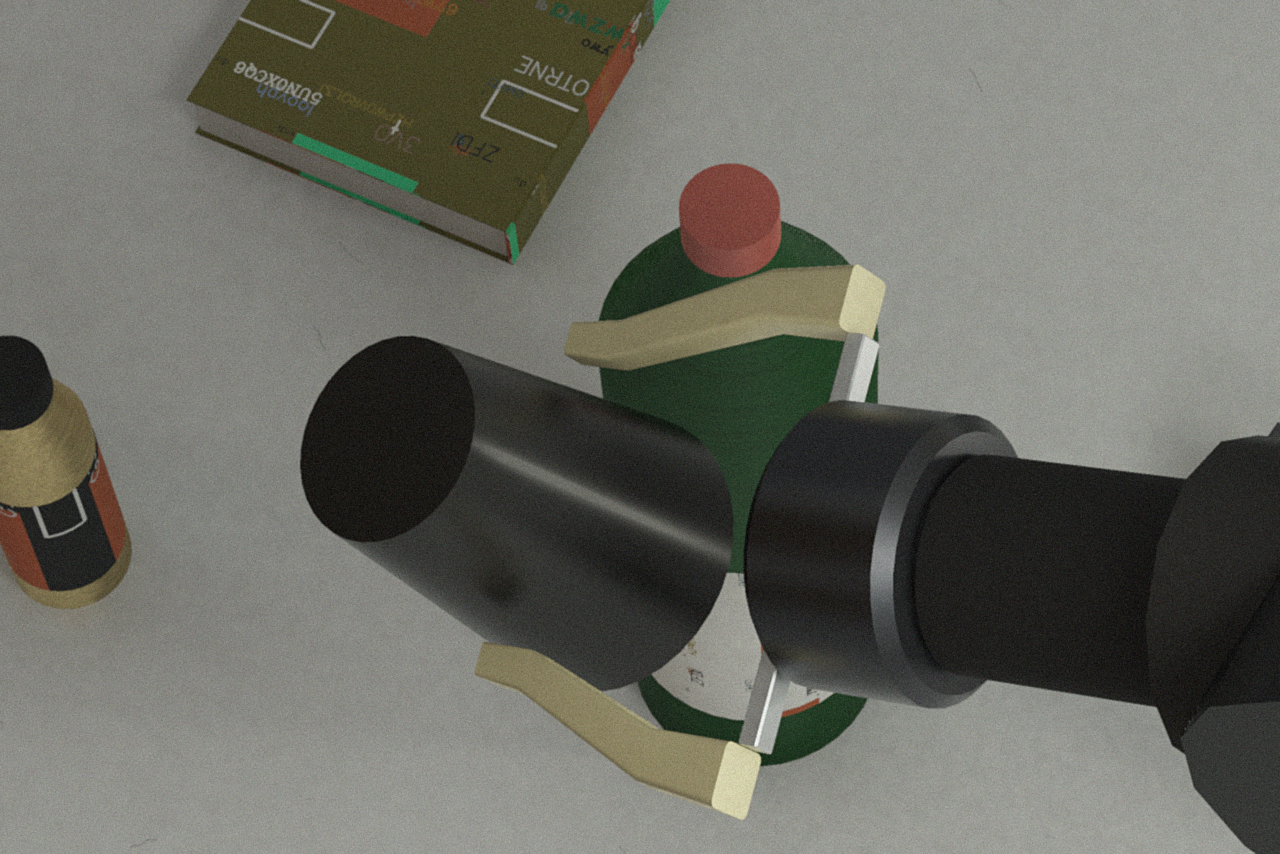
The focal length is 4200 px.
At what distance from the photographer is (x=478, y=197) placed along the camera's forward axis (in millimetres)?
1583

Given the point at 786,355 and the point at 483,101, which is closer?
the point at 786,355

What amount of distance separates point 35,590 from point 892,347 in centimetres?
33.0

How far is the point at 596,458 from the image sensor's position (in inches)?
44.69

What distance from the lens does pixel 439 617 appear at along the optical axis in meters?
1.53

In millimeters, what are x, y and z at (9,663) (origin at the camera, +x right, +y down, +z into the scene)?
(-229, 86, 1527)

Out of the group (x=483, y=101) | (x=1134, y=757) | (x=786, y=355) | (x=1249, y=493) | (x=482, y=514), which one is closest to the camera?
(x=1249, y=493)

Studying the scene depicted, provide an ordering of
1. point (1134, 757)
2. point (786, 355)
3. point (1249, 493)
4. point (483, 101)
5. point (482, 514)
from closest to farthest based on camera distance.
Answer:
point (1249, 493) < point (482, 514) < point (786, 355) < point (1134, 757) < point (483, 101)

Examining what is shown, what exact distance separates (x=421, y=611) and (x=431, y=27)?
239mm

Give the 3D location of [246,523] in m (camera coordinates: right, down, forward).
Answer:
(-0.145, 0.036, 1.550)

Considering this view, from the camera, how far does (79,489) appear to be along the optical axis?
1.47 metres

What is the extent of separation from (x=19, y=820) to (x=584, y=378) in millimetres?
266

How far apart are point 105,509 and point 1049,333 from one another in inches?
14.07

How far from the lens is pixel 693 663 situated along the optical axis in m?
1.43

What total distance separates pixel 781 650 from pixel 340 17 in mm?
618

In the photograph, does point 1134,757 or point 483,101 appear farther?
point 483,101

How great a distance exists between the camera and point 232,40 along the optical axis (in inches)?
63.87

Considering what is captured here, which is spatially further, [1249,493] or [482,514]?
[482,514]

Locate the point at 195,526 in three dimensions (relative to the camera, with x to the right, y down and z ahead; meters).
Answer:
(-0.164, 0.037, 1.550)

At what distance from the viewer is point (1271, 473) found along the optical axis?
989 mm

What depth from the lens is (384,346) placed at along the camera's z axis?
1124 mm

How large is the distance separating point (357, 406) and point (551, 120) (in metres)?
0.49

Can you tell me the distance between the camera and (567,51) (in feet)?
5.29
